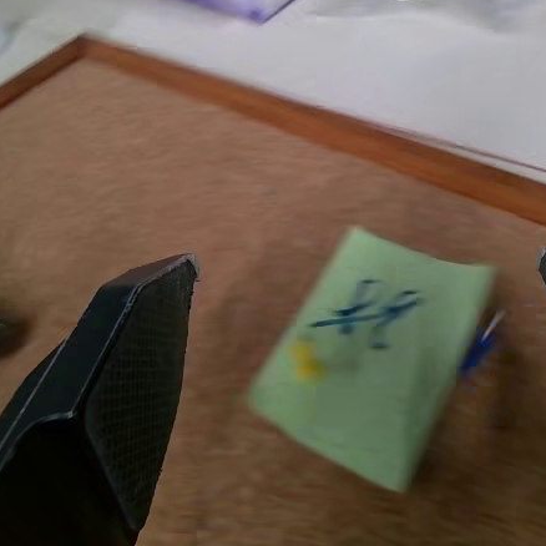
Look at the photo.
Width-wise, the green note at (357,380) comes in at 5.2 cm.
